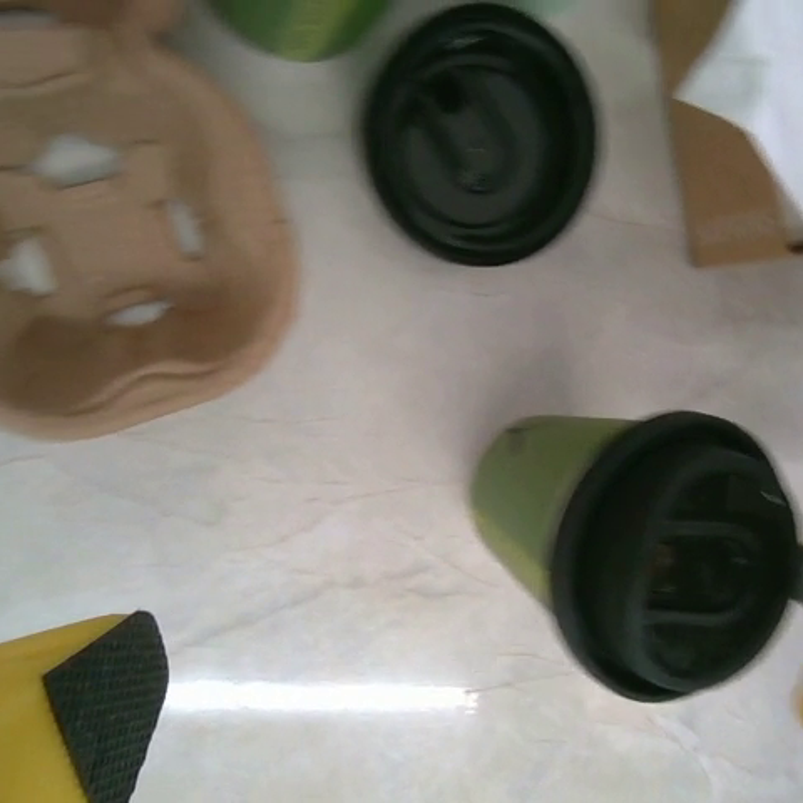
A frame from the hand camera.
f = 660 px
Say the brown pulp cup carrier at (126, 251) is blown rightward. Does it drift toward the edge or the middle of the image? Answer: the middle
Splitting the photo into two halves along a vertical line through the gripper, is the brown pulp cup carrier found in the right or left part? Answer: left
